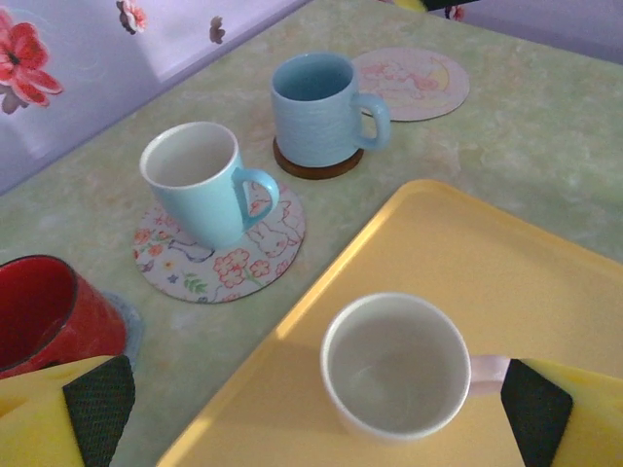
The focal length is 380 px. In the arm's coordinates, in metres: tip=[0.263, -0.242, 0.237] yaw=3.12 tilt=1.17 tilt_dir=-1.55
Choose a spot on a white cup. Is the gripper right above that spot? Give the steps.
White cup: pixel (394, 363)
Going straight down, the gripper lands at: (342, 464)
Gap right in the image ≈ 0.044 m
Gap up in the image ≈ 0.066 m
Image right, in the arm's axes = (cos(yaw), sin(yaw)) = (cos(3.12), sin(3.12)) = (-1.000, 0.022)
Image up, in the arm's axes = (-sin(yaw), cos(yaw)) = (-0.022, -1.000)
Move = gap right × image right + gap up × image up = 0.044 × (-1.000, 0.022) + 0.066 × (-0.022, -1.000) = (-0.045, -0.065) m
Target = tip + move = (0.263, -0.242) + (-0.045, -0.065) = (0.218, -0.307) m
Distance to move = √((-0.045)² + (-0.065)²) = 0.079 m
Lined up (within 0.02 m)? 0.079 ≥ 0.02, so no
